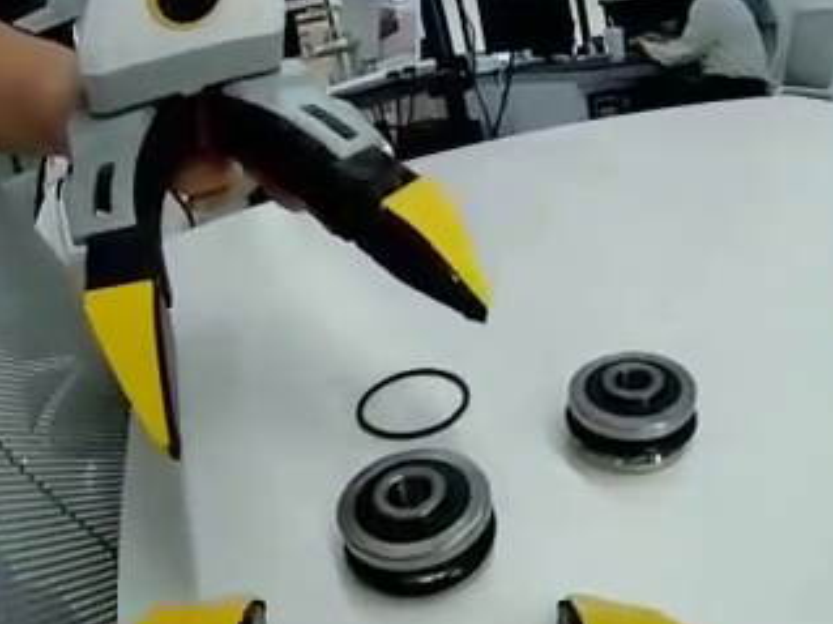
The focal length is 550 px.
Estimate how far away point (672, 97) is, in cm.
190.3
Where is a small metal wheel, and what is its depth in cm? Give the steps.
Pixel: (416, 518)
Edge pixels: (343, 537), (492, 508)
Size in pixels = √((492 - 343)² + (537 - 508)²) = 152 px
True size ≈ 4.0 cm
Distance = focal length · true size / size in pixels = 550 · 4.0 / 152 = 14.5 cm
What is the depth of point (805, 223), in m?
0.292
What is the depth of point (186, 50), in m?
0.163
